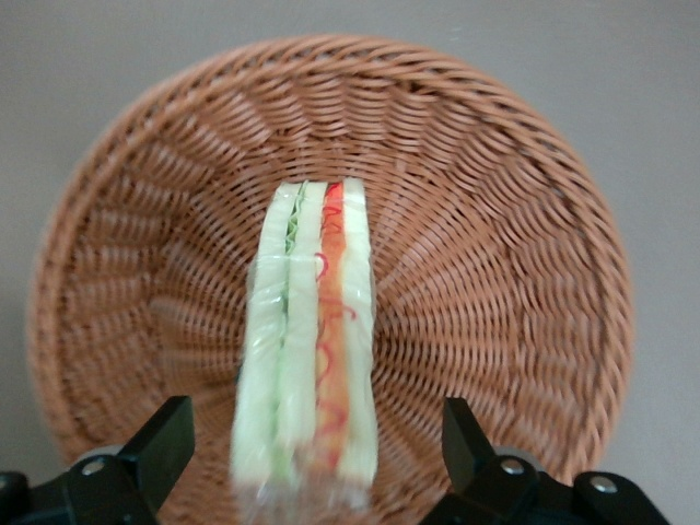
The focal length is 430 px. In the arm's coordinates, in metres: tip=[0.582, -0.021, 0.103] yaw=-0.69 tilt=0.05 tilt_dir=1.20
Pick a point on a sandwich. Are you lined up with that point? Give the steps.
Sandwich: pixel (312, 328)
Going straight down, the gripper lands at: (321, 404)
Offset right in the image ≈ -0.003 m
Offset up in the image ≈ 0.031 m
Image right, in the arm's axes = (cos(yaw), sin(yaw)) = (cos(-0.69), sin(-0.69)) = (0.771, -0.637)
Image up, in the arm's axes = (-sin(yaw), cos(yaw)) = (0.637, 0.771)
Move = offset right × image right + offset up × image up = -0.003 × (0.771, -0.637) + 0.031 × (0.637, 0.771) = (0.017, 0.026) m
New position = tip + move = (0.582, -0.021) + (0.017, 0.026) = (0.599, 0.005) m
Length of the move = √(0.017² + 0.026²) = 0.031 m
Lined up (within 0.02 m)? 0.031 ≥ 0.02, so no
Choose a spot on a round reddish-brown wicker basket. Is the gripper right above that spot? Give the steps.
Round reddish-brown wicker basket: pixel (492, 252)
Going straight down, the gripper lands at: (321, 404)
Offset right in the image ≈ 0.092 m
Offset up in the image ≈ 0.051 m
Image right, in the arm's axes = (cos(yaw), sin(yaw)) = (cos(-0.69), sin(-0.69)) = (0.771, -0.637)
Image up, in the arm's axes = (-sin(yaw), cos(yaw)) = (0.637, 0.771)
Move = offset right × image right + offset up × image up = 0.092 × (0.771, -0.637) + 0.051 × (0.637, 0.771) = (0.103, -0.019) m
New position = tip + move = (0.582, -0.021) + (0.103, -0.019) = (0.685, -0.040) m
Length of the move = √(0.103² + (-0.019)²) = 0.105 m
Lined up (within 0.02 m)? 0.105 ≥ 0.02, so no
